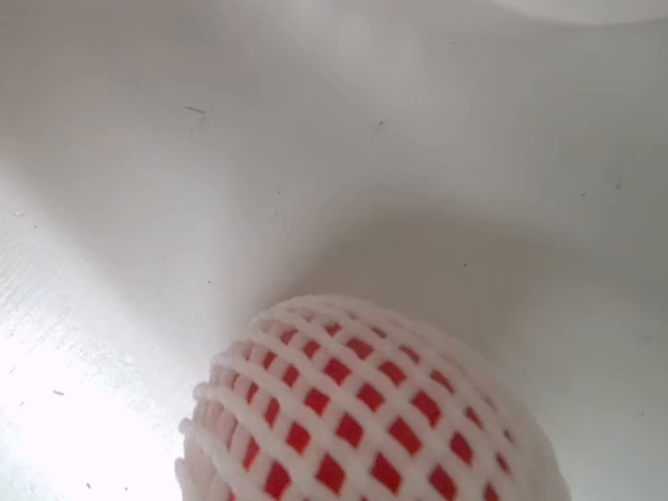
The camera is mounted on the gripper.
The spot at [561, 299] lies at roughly 19.8 centimetres from the camera.
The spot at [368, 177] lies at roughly 19.0 centimetres from the camera.
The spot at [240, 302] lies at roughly 19.0 centimetres from the camera.
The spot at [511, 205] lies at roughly 19.5 centimetres from the camera.
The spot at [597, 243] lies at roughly 19.8 centimetres from the camera.
